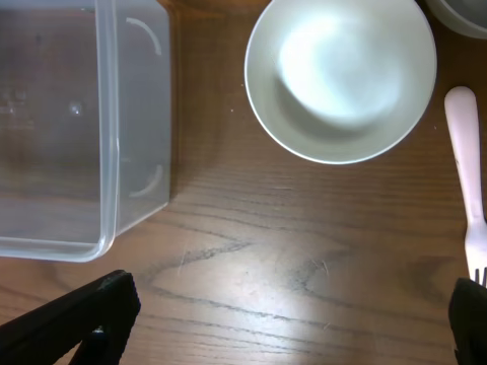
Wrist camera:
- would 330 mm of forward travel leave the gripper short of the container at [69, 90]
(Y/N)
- N
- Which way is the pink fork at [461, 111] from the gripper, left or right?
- Hmm, right.
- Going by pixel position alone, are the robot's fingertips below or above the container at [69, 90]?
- In the photo, the robot's fingertips are below the container at [69, 90].
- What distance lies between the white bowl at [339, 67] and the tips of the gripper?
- Estimated at 19.8 cm.
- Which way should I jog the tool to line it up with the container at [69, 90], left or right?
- Left for the container at [69, 90].
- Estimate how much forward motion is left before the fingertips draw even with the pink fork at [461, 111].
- 16.6 cm forward.
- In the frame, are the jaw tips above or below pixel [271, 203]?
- In the frame, the jaw tips are below pixel [271, 203].
